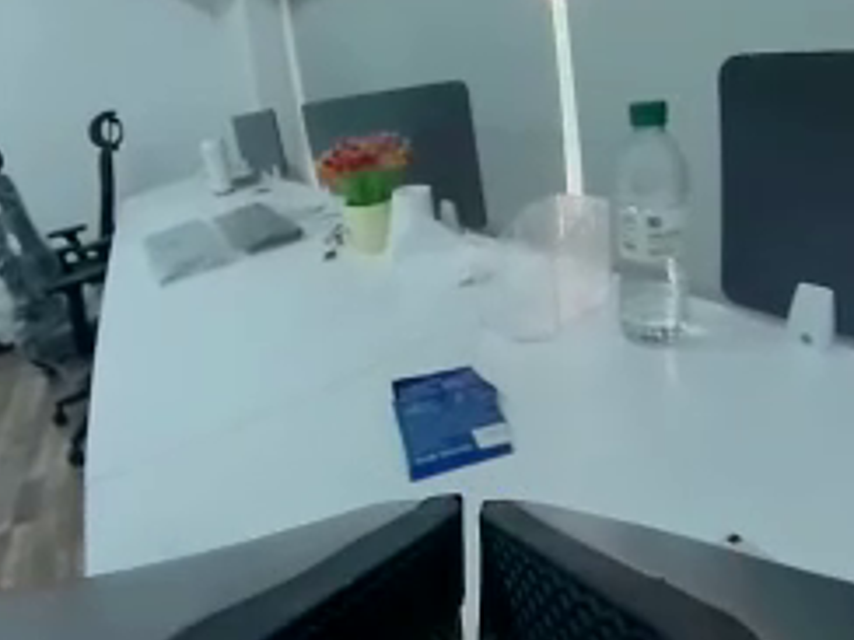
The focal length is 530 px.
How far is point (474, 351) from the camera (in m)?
0.517
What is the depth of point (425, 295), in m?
0.670
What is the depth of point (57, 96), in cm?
240.3
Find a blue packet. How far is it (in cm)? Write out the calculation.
Position in the image: (453, 421)
Edge pixels: (401, 432), (502, 407)
Size in pixels = √((502 − 401)² + (432 − 407)²) = 104 px
Actual size ≈ 8.3 cm
Depth = focal length × actual size ÷ size in pixels = 530 × 8.3 ÷ 104 = 42.3 cm
